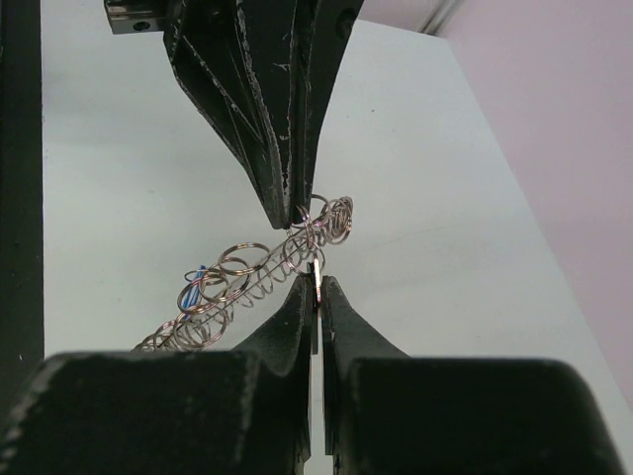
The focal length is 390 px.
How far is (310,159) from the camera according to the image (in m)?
0.151

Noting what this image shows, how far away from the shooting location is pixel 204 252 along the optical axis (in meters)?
0.402

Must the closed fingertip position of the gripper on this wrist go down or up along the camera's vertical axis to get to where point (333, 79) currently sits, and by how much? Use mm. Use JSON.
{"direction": "up", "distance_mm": 74}

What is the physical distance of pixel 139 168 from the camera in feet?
1.357

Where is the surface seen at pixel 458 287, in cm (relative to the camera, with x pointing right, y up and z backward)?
(18.7, -6.4, -52.4)

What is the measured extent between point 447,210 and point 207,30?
500 millimetres

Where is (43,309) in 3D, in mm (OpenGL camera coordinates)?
(-238, -59, -327)

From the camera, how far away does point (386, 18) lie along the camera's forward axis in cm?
77.9

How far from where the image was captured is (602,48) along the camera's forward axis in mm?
550

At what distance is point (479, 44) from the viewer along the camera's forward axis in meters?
0.727

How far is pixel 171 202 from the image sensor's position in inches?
16.19

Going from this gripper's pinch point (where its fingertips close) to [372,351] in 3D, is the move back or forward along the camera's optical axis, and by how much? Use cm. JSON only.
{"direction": "back", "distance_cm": 7.2}

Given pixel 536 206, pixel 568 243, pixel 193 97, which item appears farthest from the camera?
pixel 536 206

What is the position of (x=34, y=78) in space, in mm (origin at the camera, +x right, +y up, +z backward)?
(-310, 174, -413)

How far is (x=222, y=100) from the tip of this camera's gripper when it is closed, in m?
0.086

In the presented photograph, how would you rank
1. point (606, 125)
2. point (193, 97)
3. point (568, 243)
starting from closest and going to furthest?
point (193, 97)
point (606, 125)
point (568, 243)

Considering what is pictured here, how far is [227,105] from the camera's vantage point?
159 millimetres

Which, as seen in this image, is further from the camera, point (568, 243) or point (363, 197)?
point (568, 243)

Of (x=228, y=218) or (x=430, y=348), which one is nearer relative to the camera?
(x=228, y=218)

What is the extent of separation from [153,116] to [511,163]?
0.588 m

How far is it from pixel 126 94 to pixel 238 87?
37.8 centimetres

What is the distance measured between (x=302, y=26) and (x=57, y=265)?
1.093ft

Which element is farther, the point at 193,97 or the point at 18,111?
the point at 18,111

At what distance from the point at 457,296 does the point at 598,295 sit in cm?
24.7

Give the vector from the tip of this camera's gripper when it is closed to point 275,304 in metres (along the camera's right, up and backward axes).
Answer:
(-0.047, -0.051, -0.259)

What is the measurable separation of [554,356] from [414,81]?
499 millimetres

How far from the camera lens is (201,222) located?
415 millimetres
